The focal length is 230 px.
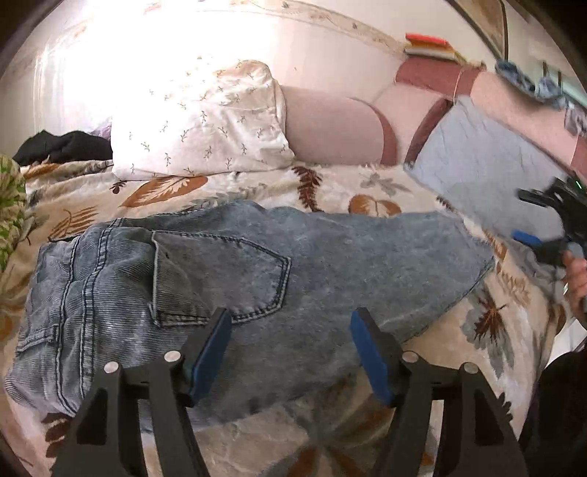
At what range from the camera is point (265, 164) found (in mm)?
430

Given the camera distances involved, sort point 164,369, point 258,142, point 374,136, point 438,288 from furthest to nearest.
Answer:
point 374,136 > point 258,142 > point 438,288 > point 164,369

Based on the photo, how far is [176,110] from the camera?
32.0 centimetres

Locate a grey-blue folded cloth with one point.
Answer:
(485, 161)

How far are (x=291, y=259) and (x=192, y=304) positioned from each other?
0.351ft

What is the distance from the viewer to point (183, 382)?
63 mm

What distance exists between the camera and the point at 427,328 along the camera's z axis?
190 mm

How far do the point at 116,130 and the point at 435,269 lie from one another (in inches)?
23.43

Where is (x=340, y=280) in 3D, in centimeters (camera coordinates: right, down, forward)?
(4.7, 2.7, 20.6)

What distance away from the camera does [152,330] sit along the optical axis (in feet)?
0.34

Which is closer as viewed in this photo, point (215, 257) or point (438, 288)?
point (215, 257)

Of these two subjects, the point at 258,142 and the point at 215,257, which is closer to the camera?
the point at 215,257

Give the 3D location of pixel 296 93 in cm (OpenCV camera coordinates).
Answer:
(1.9, -42.9, 50.0)

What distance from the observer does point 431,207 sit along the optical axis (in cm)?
45.7

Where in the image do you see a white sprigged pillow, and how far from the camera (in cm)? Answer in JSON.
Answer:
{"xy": [197, 121], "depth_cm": 33.6}

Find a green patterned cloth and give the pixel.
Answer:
[11, 212]

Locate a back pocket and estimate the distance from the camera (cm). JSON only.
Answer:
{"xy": [220, 275], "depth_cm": 18.2}

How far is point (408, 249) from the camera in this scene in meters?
0.26

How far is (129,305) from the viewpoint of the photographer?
106 mm

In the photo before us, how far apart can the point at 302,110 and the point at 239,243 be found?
45.5cm

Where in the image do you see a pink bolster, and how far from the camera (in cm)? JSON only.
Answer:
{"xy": [330, 129], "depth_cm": 53.8}

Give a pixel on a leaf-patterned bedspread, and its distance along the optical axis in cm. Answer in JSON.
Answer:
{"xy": [367, 187], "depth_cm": 46.5}

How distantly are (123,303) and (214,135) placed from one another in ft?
1.17
